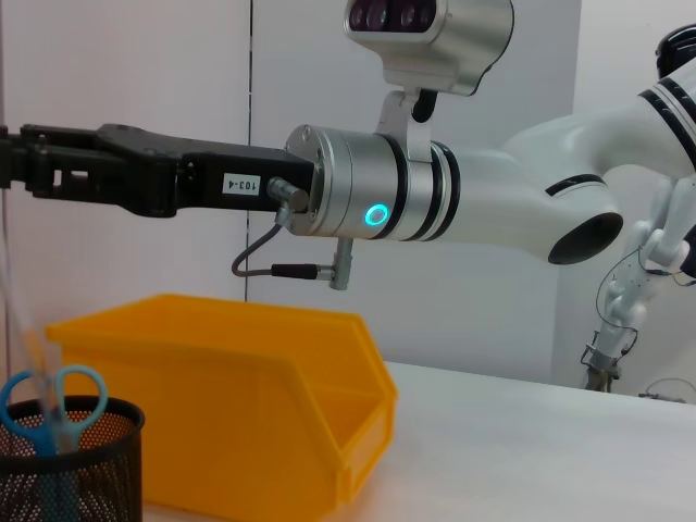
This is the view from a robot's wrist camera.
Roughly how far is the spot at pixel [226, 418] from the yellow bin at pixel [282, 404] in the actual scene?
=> approx. 4.2 cm
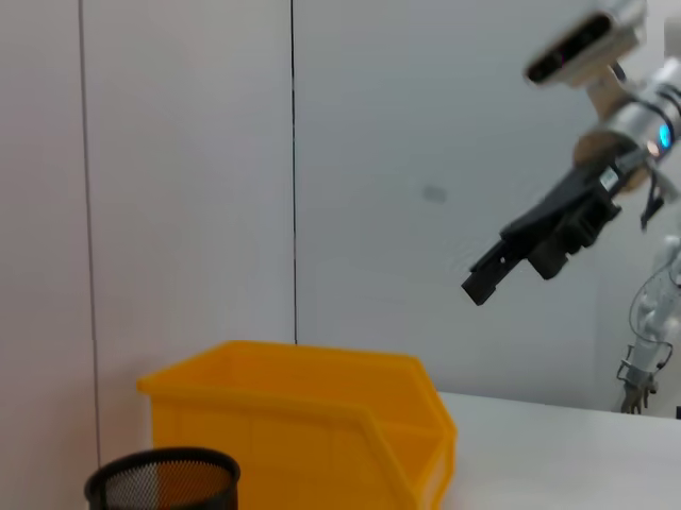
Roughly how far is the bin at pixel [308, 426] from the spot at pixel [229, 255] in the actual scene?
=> approx. 34.9 cm
